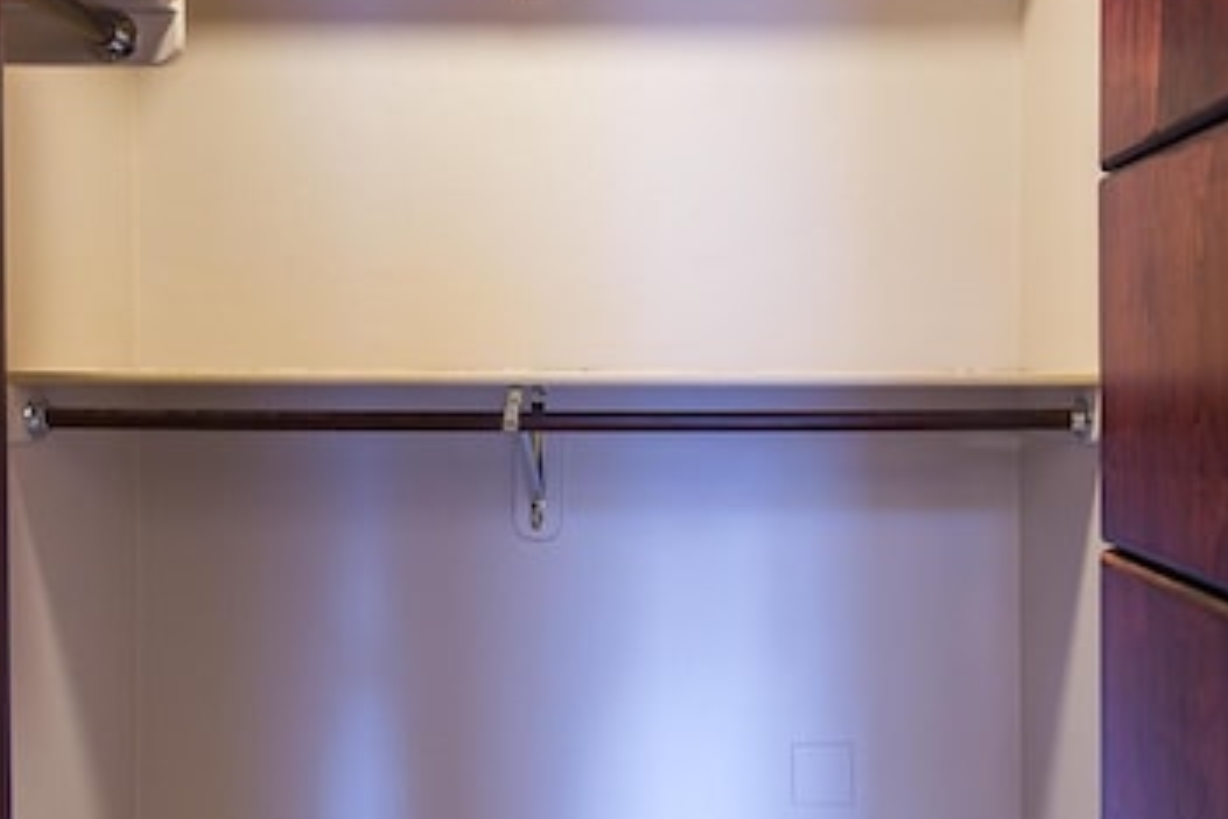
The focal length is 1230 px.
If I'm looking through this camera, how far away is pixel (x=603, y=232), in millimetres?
2150
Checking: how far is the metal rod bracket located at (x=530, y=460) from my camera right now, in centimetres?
214.1
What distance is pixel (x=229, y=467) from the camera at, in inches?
85.0
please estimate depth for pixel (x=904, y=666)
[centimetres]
215.6
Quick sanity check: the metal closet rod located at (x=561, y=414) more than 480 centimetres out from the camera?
no
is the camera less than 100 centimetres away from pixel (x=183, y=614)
no
